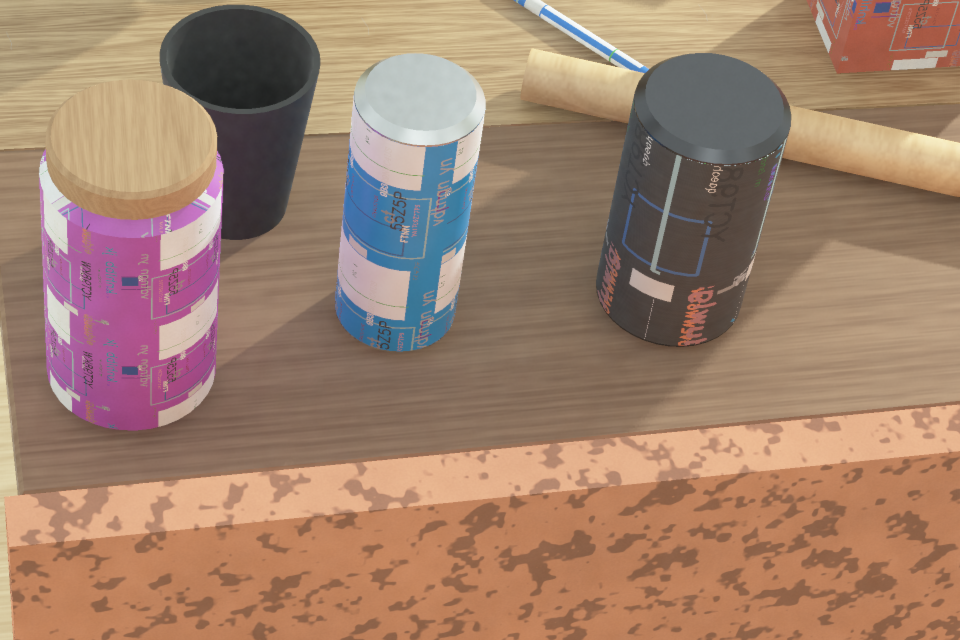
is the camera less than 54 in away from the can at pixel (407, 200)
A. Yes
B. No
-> A.
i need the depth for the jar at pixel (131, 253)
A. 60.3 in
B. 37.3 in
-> B.
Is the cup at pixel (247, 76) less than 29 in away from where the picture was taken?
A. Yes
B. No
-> B.
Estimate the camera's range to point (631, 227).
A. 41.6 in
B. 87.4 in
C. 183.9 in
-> A.
